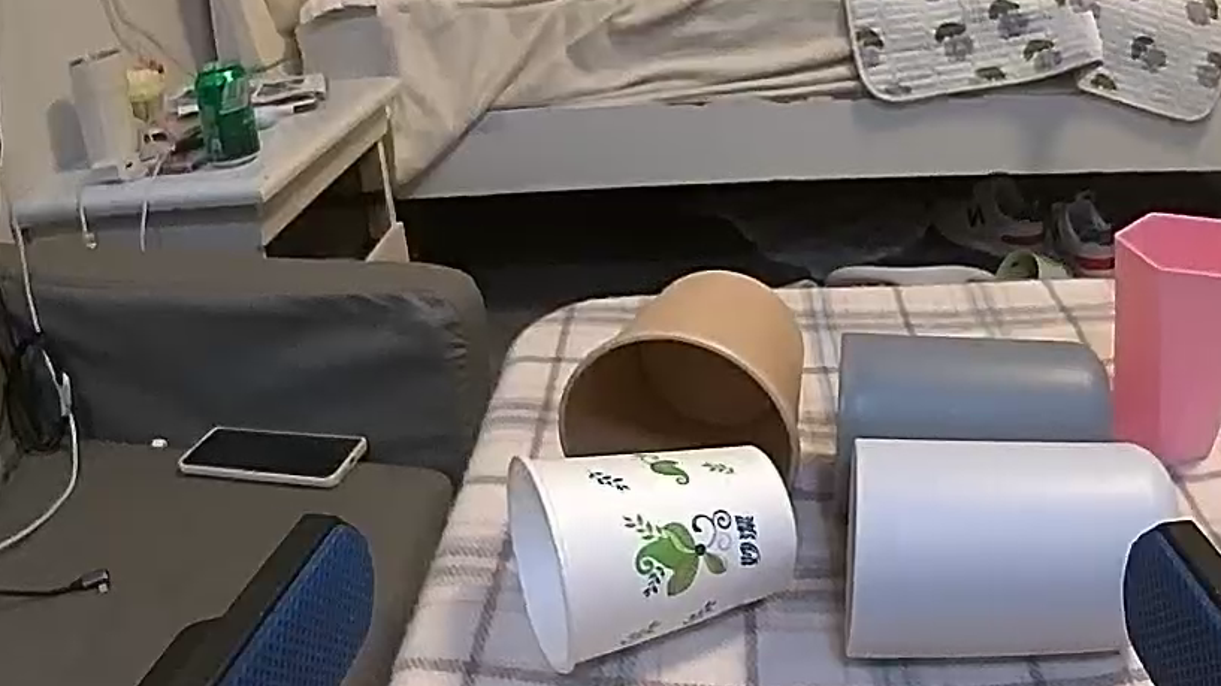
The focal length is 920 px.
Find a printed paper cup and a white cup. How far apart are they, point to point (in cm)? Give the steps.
Printed paper cup: at (652, 556), depth ~ 26.2 cm
White cup: at (987, 562), depth ~ 25.0 cm
Offset in the image plane ~ 9.7 cm
Depth offset = 26.2 - 25.0 = 1.2 cm
Distance = sqrt(offset in the image plane**2 + depth offset**2) = sqrt(9.7**2 + 1.2**2) = 9.8 cm
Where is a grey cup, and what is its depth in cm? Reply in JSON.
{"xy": [973, 386], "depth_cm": 31.6}
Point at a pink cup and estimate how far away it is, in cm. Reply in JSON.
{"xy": [1188, 335], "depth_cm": 33.6}
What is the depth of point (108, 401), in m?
0.707
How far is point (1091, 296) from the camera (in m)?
0.515
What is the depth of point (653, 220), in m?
1.813
